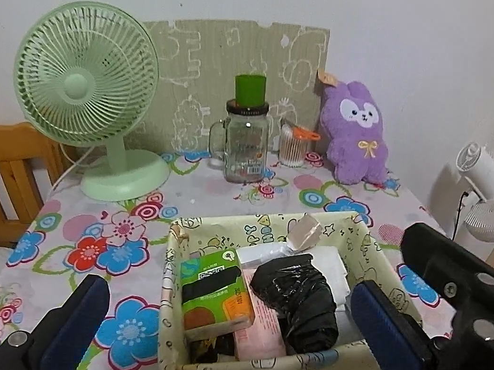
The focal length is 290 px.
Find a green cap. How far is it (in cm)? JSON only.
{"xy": [250, 86], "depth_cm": 44.3}
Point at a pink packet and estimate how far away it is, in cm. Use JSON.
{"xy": [261, 340], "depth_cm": 21.0}
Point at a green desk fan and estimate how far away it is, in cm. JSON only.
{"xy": [87, 72], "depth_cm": 31.1}
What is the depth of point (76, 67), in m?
0.305
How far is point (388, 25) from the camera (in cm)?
49.6
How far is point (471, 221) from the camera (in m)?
0.589
